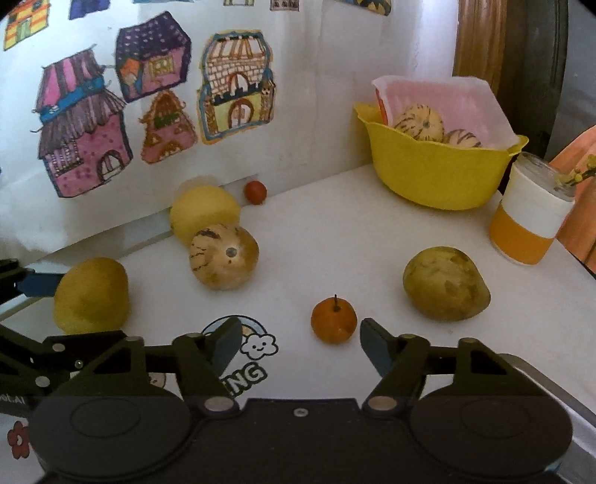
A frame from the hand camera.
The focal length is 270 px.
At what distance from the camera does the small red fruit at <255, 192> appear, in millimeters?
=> approximately 284 mm
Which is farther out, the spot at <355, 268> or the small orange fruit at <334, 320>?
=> the spot at <355, 268>
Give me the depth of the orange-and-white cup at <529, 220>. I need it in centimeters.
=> approximately 20.6 cm
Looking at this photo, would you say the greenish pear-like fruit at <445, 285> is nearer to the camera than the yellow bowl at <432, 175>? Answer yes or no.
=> yes
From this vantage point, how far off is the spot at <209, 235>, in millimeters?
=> approximately 185 mm
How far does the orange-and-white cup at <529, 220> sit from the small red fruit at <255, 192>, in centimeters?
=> approximately 28.7 cm
